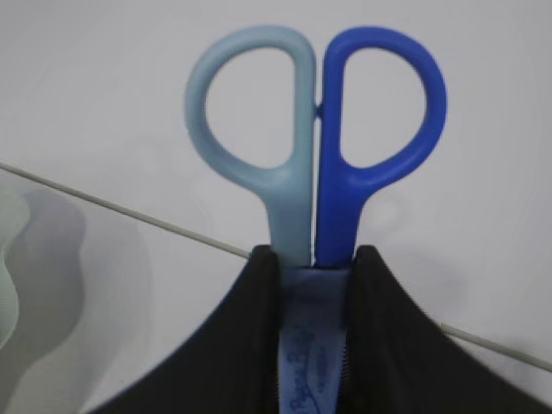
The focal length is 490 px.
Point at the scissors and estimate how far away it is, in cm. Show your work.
Position in the image: (284, 186)
Edges: (208, 49), (390, 183)
Span in the image = sqrt((390 - 208)^2 + (183 - 49)^2) = 226 px
Physical span ≈ 4.8 cm
Depth = focal length * physical span / span in the image = 490 * 4.8 / 226 = 10.4 cm
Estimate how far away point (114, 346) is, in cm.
27.0
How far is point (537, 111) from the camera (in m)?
0.391
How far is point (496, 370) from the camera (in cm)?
24.9
